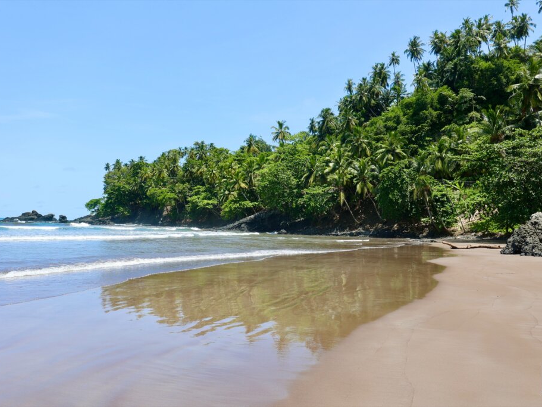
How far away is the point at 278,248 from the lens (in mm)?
21402

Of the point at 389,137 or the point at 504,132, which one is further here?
the point at 389,137

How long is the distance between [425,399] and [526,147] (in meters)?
25.3

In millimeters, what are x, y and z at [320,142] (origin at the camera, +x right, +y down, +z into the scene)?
(7641, -9261, 58350)

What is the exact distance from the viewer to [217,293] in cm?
769

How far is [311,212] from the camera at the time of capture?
2044 inches

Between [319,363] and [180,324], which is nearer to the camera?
[319,363]

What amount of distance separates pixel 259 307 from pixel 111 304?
2627mm

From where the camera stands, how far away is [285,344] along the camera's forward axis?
4381 millimetres

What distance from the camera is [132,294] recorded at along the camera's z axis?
765 centimetres

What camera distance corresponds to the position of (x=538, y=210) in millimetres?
21718

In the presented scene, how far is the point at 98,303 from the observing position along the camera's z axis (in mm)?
6868

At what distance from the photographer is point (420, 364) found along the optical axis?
3.54 metres

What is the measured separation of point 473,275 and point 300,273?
4.37 metres

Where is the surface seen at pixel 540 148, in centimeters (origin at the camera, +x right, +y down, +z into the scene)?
(1534, -315, 2155)

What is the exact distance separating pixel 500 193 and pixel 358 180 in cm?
2249

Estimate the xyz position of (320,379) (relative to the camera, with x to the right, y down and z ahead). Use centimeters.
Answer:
(44, 153, 333)

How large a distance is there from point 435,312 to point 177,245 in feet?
62.2

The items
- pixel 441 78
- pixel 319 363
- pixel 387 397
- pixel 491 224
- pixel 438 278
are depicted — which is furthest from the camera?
pixel 441 78

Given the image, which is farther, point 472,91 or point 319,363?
point 472,91

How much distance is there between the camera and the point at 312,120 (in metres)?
72.6

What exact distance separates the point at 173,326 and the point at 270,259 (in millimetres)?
9601

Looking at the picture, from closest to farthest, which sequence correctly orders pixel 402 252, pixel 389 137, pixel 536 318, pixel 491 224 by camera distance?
pixel 536 318
pixel 402 252
pixel 491 224
pixel 389 137
